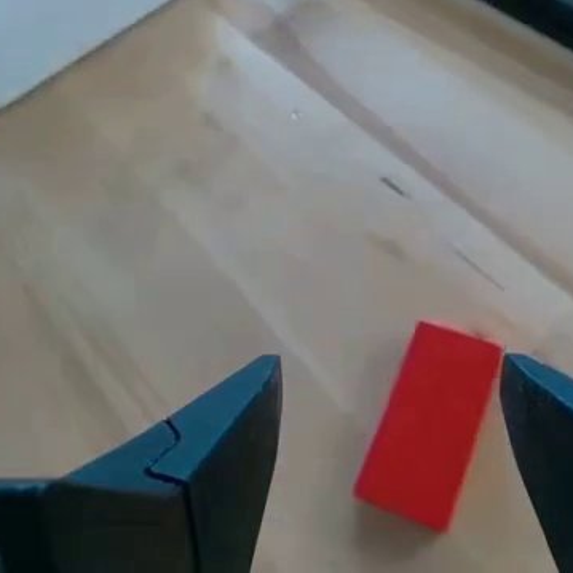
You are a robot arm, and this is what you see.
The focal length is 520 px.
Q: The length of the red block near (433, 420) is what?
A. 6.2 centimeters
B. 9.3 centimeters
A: A.
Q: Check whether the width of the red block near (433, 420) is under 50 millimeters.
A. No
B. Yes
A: B.
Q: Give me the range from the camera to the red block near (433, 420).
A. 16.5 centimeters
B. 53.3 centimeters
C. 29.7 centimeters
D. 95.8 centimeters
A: A.
